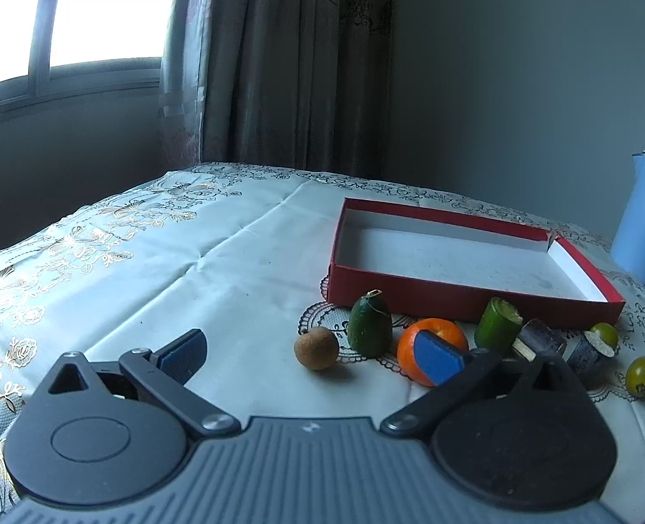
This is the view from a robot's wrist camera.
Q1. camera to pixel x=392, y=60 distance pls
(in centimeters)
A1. 110.7 cm

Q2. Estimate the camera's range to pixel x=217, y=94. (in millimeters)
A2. 653 mm

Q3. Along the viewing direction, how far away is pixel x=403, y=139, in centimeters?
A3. 121.8 cm

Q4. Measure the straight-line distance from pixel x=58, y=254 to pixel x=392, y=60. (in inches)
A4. 52.4 in

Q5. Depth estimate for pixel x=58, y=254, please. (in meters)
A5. 0.263 m

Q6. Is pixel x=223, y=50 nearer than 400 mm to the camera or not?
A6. no

